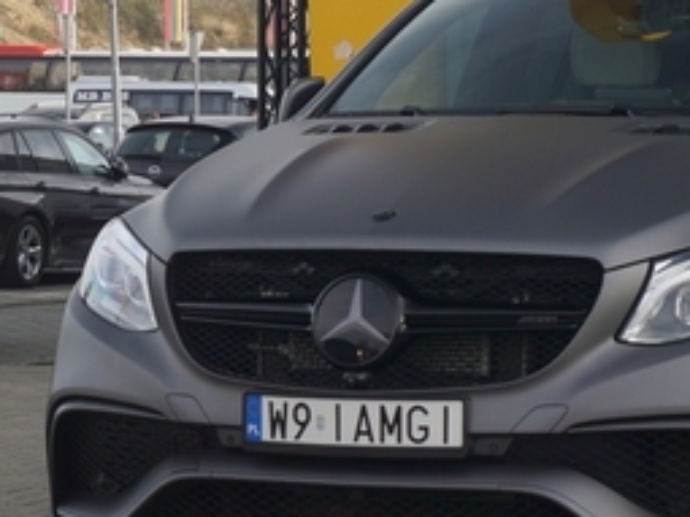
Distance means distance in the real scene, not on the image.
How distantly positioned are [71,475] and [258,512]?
0.59 meters

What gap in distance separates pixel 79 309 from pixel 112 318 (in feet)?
0.50

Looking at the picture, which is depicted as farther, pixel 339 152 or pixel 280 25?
pixel 280 25

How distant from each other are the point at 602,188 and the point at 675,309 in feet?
1.28

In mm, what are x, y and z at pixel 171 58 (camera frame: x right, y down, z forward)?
(-4602, -5333, 75872)

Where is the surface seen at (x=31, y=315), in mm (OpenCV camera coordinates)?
(-2350, 424, 21526)

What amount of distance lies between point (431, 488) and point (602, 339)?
0.47m

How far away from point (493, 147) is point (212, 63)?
71146 millimetres

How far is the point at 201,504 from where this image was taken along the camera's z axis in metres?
6.31

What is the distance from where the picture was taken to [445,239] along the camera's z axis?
6.06 meters

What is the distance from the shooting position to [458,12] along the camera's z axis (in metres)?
7.79

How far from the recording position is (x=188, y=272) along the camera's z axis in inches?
251

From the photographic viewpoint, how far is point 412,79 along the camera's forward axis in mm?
7569

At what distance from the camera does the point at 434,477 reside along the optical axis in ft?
19.6

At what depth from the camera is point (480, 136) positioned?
6.70 meters

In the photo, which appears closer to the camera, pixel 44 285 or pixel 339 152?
pixel 339 152

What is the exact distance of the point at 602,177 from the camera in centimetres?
627

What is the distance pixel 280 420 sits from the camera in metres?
6.11

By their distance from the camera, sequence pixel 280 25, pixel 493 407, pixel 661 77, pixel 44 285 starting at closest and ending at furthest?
pixel 493 407
pixel 661 77
pixel 280 25
pixel 44 285

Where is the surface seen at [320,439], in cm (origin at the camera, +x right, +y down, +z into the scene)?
(-5, 39, 606)

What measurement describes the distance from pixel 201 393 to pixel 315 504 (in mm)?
348

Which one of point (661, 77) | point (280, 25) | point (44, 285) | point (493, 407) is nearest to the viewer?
point (493, 407)

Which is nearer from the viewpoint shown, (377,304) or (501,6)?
(377,304)
